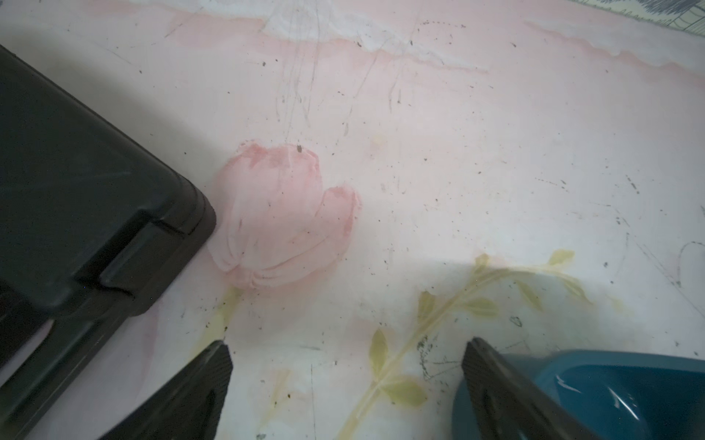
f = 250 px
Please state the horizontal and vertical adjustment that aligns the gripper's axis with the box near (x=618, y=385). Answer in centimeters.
It's 19.1 cm to the right and 9.2 cm down in the gripper's frame.
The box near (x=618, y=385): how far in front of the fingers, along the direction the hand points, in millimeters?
That'd be 42 mm.
